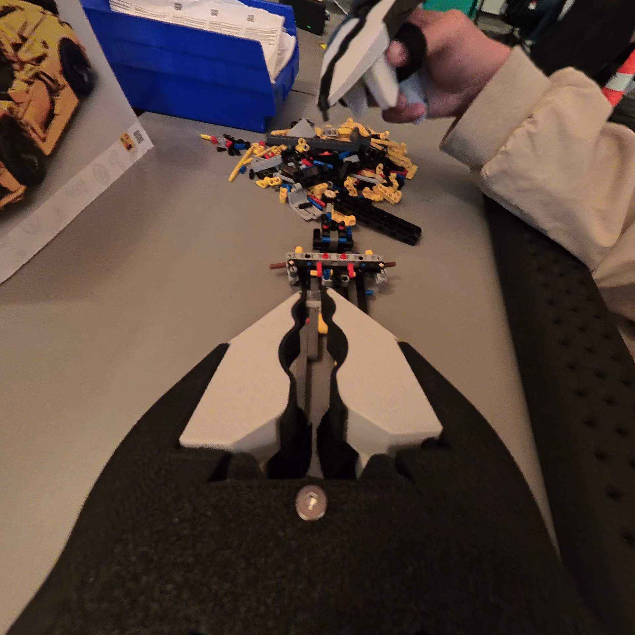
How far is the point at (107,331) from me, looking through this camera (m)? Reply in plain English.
The range from the camera to the point at (107,331) is 0.207 meters.
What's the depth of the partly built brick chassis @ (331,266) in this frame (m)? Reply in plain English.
In camera coordinates, the partly built brick chassis @ (331,266) has a depth of 0.241 meters.
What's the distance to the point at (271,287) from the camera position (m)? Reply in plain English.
In this image, the depth of the point at (271,287) is roughly 0.248 meters.
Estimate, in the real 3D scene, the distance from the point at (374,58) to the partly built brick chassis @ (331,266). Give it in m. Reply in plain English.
The estimated distance from the partly built brick chassis @ (331,266) to the point at (374,58) is 0.164 meters.
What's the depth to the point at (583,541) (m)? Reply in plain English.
In camera coordinates, the point at (583,541) has a depth of 0.155 meters.
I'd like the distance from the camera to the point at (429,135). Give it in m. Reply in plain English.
The point at (429,135) lies at roughly 0.465 meters from the camera.
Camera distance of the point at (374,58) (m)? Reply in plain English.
The point at (374,58) appears at a camera distance of 0.210 meters.
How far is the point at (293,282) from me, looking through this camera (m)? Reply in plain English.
From the viewpoint of this photo, the point at (293,282) is 0.244 meters away.
